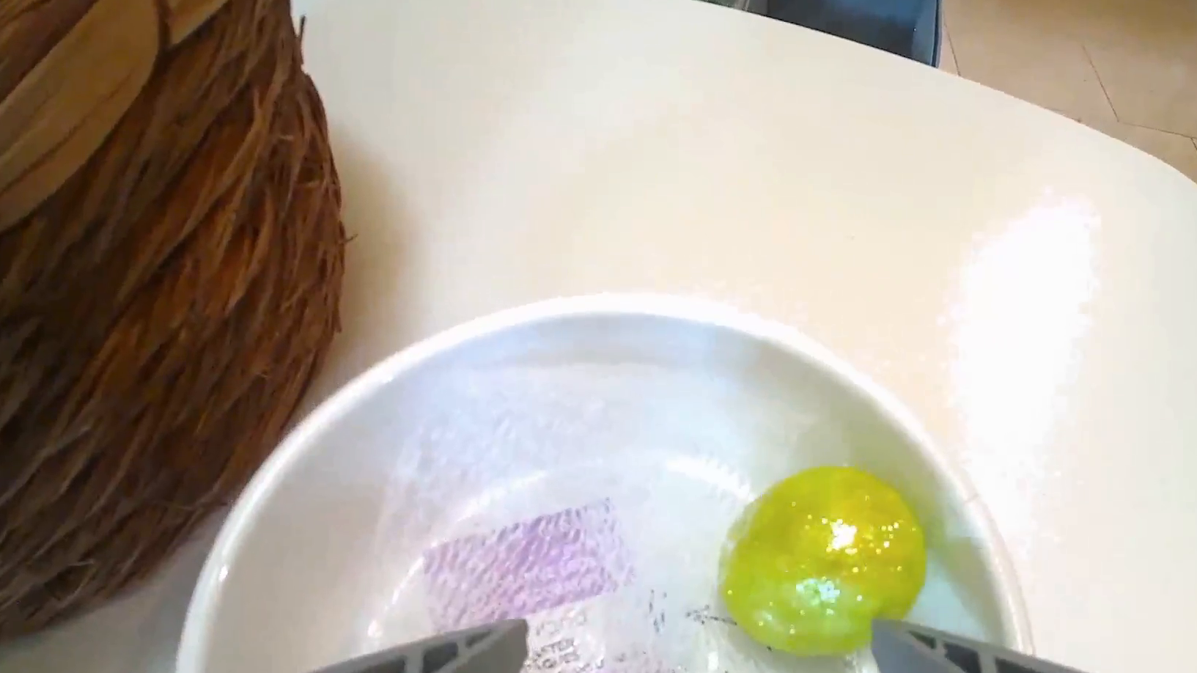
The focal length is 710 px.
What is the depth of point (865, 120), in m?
0.27
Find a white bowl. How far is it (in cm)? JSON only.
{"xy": [262, 529], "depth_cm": 11.9}
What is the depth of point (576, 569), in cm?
15.7
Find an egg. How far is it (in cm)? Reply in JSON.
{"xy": [825, 572], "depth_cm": 12.5}
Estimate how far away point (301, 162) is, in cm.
16.2
